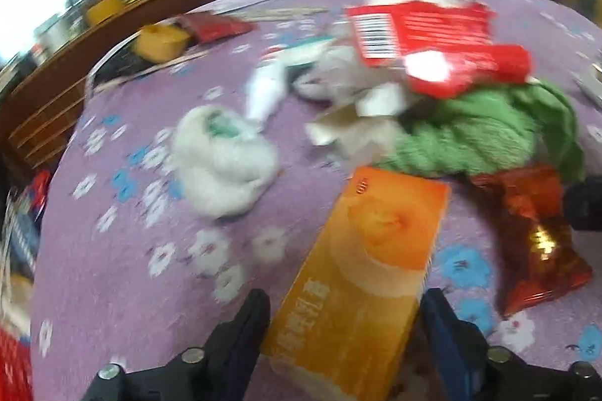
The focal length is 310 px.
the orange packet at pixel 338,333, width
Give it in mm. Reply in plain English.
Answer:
The real width of the orange packet at pixel 338,333 is roughly 47 millimeters.
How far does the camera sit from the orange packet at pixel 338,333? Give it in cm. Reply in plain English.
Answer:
From the viewpoint of this photo, the orange packet at pixel 338,333 is 10.3 centimeters away.
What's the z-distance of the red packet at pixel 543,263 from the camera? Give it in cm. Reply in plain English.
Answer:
From the viewpoint of this photo, the red packet at pixel 543,263 is 11.6 centimeters away.
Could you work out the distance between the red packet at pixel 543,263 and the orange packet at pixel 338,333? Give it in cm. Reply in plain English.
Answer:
The estimated distance from the orange packet at pixel 338,333 to the red packet at pixel 543,263 is 9.4 centimeters.
